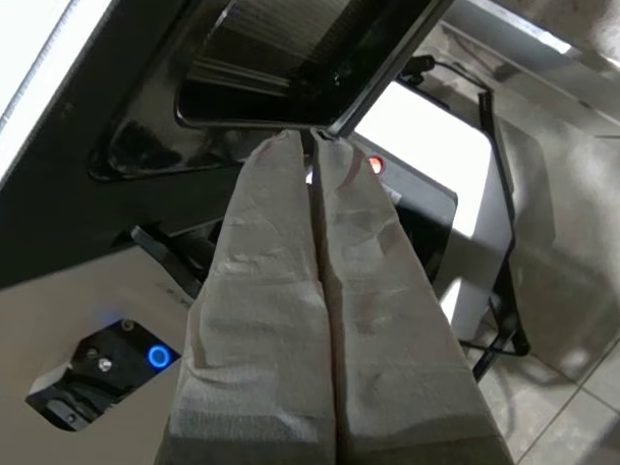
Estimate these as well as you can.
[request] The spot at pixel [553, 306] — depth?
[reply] Around 1161 mm.
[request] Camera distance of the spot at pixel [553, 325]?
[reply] Maybe 1170 mm.
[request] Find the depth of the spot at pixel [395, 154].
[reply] I'd estimate 996 mm.
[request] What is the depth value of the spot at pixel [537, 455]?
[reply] The camera is 1247 mm from the spot at pixel [537, 455].
